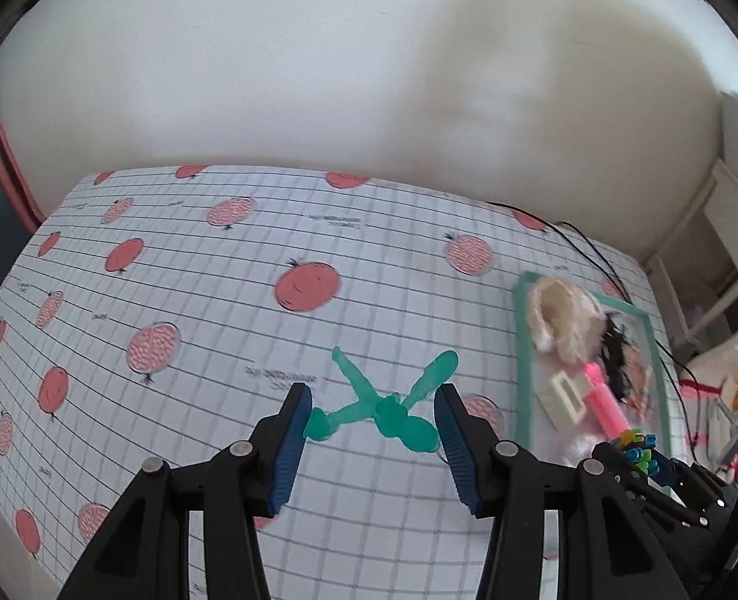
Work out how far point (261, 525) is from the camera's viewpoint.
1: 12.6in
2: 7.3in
2
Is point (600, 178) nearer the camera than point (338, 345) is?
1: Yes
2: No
2
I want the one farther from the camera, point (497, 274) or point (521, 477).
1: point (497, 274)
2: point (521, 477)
1
